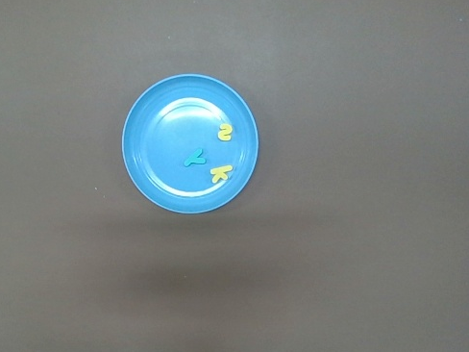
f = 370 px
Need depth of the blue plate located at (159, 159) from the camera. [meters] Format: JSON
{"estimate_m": 0.561}
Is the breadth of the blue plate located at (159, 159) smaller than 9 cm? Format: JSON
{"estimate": false}
